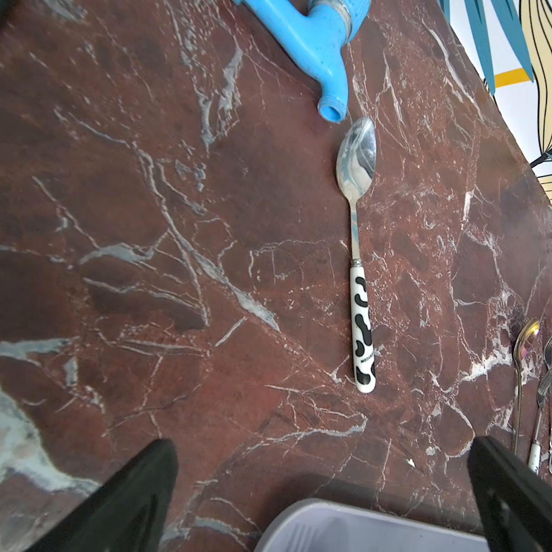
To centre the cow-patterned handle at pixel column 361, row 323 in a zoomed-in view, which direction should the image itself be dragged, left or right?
Left
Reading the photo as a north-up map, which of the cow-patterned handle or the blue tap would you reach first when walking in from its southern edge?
The cow-patterned handle
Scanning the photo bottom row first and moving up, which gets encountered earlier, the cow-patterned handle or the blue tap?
The cow-patterned handle
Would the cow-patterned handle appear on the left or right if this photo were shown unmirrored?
Right
